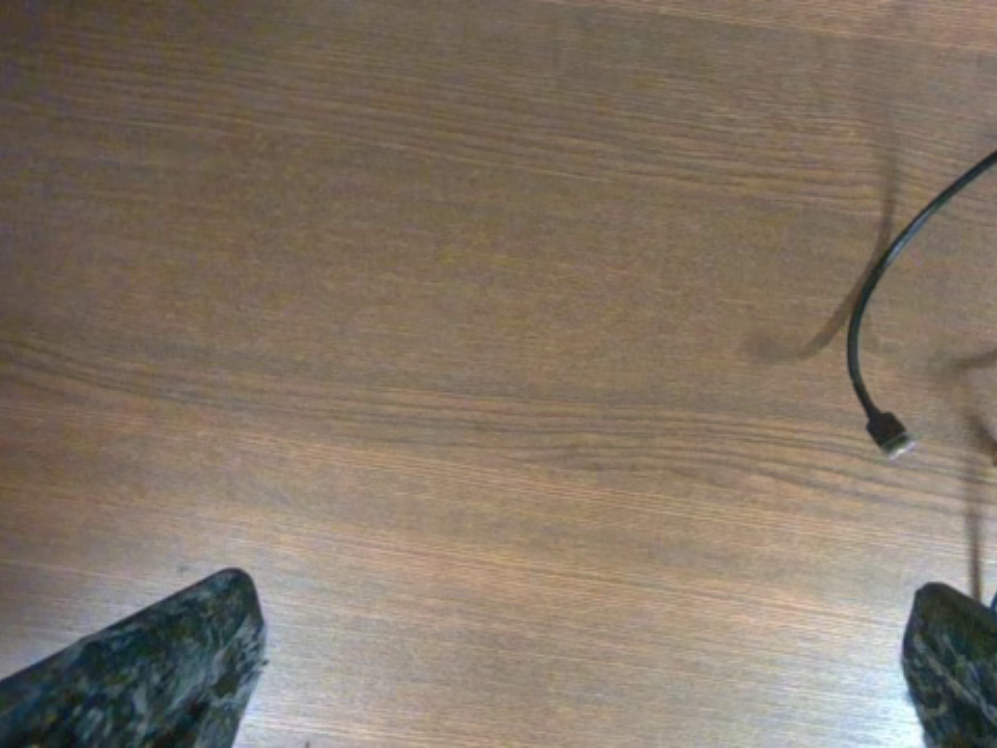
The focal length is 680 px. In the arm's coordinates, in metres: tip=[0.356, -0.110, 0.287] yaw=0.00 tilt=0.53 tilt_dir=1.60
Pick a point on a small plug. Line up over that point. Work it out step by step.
Small plug: pixel (883, 426)
Where the gripper would land: (602, 469)
Gap right in the image: about 0.160 m
Gap up in the image: about 0.027 m
Image right, in the arm's axes = (cos(yaw), sin(yaw)) = (cos(0.00), sin(0.00)) = (1.000, 0.000)
Image up, in the arm's axes = (-sin(yaw), cos(yaw)) = (0.000, 1.000)
Move = gap right * image right + gap up * image up = 0.160 * (1.000, 0.000) + 0.027 * (0.000, 1.000) = (0.160, 0.027) m
New position = tip + move = (0.356, -0.110) + (0.160, 0.027) = (0.516, -0.083) m
Length of the move = sqrt(0.160^2 + 0.027^2) = 0.162 m
Lined up already (within 0.02 m)? 0.162 >= 0.02, so no
